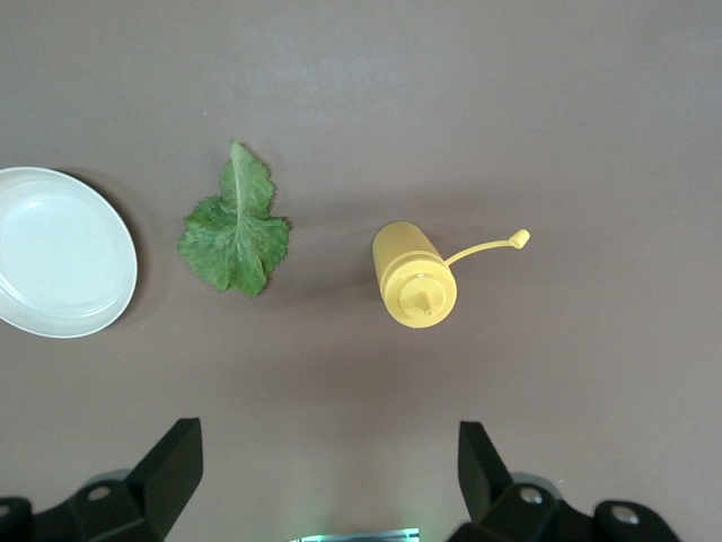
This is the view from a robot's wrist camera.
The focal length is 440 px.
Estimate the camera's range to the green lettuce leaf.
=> 0.495 m
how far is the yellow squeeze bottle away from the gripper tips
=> 0.207 m
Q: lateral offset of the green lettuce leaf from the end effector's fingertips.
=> Left: 0.136 m
